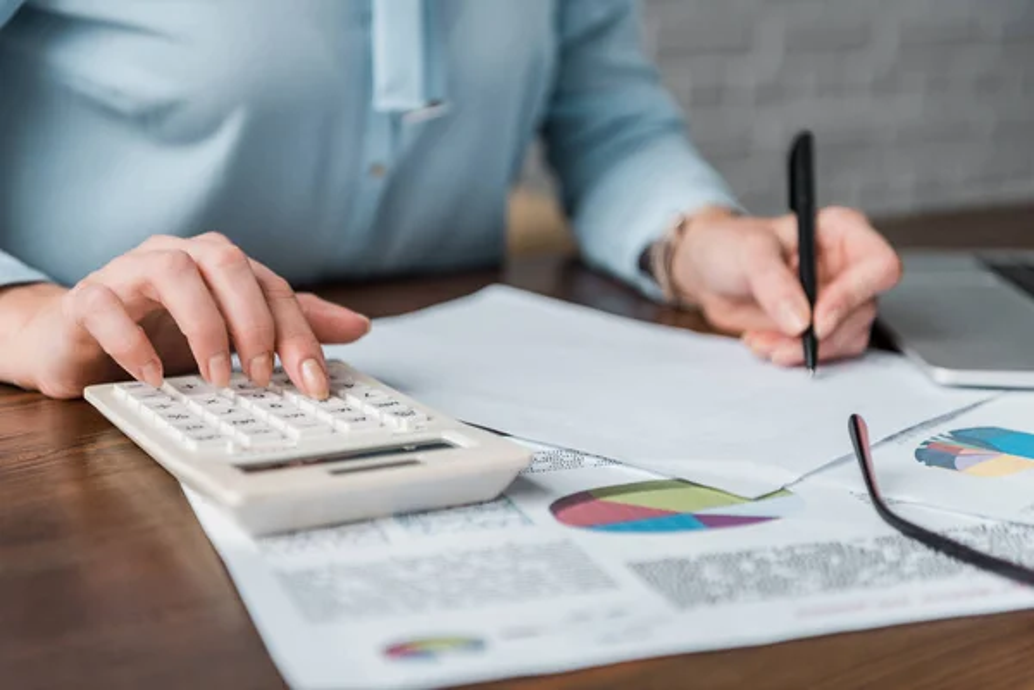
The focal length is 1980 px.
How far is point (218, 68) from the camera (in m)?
1.018
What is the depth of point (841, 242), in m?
0.986
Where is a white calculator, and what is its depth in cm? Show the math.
Location: (311, 447)
Edges: (87, 399), (517, 471)
Size in pixels = √((517 − 87)² + (471 − 399)²) = 436 px
Real size ≈ 15.6 cm
Depth = focal length × real size / size in pixels = 1980 × 15.6 / 436 = 70.8 cm
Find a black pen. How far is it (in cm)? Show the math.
Location: (805, 232)
Edges: (802, 131), (812, 375)
Size in pixels = √((812 − 802)² + (375 − 131)²) = 244 px
Real size ≈ 12.3 cm
Depth = focal length × real size / size in pixels = 1980 × 12.3 / 244 = 99.8 cm
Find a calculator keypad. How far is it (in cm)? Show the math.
Location: (267, 413)
Edges: (116, 392), (429, 420)
Size in pixels = √((429 − 116)² + (420 − 392)²) = 314 px
Real size ≈ 11.9 cm
Depth = focal length × real size / size in pixels = 1980 × 11.9 / 314 = 75.0 cm
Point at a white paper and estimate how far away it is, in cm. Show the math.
Location: (638, 390)
Edges: (328, 349), (979, 395)
Size in pixels = √((979 − 328)² + (395 − 349)²) = 653 px
Real size ≈ 28.6 cm
Depth = focal length × real size / size in pixels = 1980 × 28.6 / 653 = 86.7 cm
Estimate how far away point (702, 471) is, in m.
0.743
